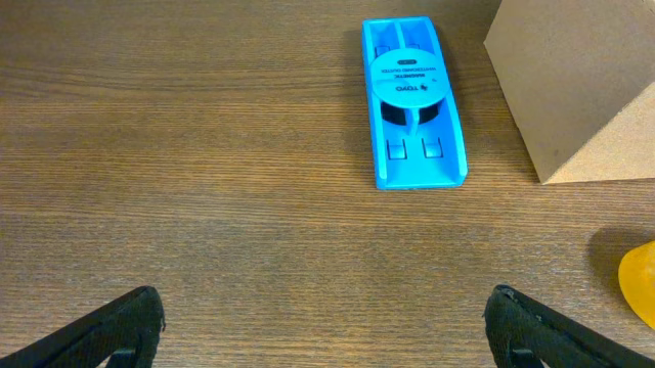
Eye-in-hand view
[request] Along the approach axis only, how far from the fingertips to the flat blue plastic case at [411, 100]?
[reply] 137 mm.
[request] how much to move the arm left or right and up or down so it lines up with the flat blue plastic case at [411, 100]
[reply] Right 52 mm, up 29 mm.
[request] What advance is still needed to bring the fingertips level with the tape roll at [639, 281]?
[reply] 53 mm.
[request] left or right for the tape roll at [639, 281]
[reply] Right.
